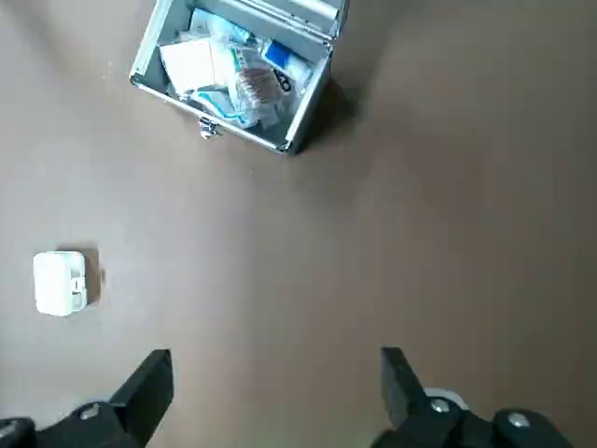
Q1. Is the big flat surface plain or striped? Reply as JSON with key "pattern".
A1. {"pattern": "plain"}

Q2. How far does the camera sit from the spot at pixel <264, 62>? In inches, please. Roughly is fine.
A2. around 22 in

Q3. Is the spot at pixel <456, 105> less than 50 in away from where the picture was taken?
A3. yes

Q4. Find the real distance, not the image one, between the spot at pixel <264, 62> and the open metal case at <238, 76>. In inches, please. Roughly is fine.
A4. around 2 in

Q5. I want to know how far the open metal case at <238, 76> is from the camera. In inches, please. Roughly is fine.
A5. around 22 in

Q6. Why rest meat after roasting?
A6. Resting lets the juices settle back into the meat so it stays moist when cut.

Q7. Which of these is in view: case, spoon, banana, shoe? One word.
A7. Case

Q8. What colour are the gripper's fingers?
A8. The gripper's fingers are black.

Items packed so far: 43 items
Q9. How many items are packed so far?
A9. 43 items

